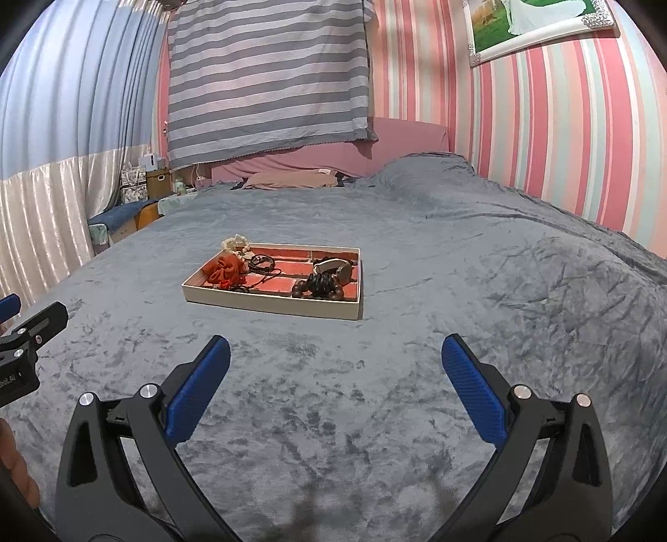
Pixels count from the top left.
* **shallower of pixel 495,94 and pixel 392,227:** Pixel 392,227
* **real distance pixel 309,91 to pixel 303,161:** 0.58m
* **nearer to lens (pixel 309,91 / pixel 321,270):** Pixel 321,270
